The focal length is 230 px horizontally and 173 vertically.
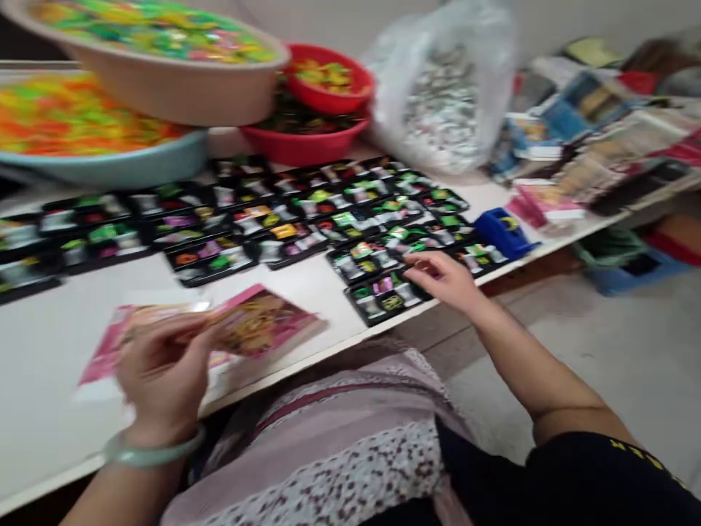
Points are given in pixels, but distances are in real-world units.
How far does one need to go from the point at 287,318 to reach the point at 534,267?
93.3 cm

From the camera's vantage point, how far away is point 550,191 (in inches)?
19.37

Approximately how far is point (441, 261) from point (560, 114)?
26.46 inches

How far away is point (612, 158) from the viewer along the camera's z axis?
0.421m

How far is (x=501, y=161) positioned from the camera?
0.560 m

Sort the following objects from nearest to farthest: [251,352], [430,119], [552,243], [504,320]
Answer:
[504,320], [251,352], [552,243], [430,119]

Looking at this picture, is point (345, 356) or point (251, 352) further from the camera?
point (345, 356)

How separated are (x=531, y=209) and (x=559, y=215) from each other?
2.47 inches

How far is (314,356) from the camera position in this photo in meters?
0.358

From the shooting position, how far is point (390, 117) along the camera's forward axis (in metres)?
0.518

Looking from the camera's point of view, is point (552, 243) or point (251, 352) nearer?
point (251, 352)

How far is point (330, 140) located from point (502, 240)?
482 millimetres

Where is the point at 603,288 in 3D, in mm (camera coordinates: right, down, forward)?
(1446, 194, 1093)

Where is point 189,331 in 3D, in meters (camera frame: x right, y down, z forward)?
(-0.154, 0.089, 0.263)

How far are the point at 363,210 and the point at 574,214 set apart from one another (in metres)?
0.500

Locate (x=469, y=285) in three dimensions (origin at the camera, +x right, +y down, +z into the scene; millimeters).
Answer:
(152, 38, 275)

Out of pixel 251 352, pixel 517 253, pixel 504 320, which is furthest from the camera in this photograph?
pixel 517 253

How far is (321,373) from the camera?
0.413m

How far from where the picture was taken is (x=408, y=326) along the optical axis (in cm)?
101.4

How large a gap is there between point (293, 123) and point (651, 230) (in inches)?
75.35

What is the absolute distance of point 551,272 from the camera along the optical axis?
30.34 inches

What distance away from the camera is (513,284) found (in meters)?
0.961

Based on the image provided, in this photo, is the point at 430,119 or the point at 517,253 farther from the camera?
the point at 430,119
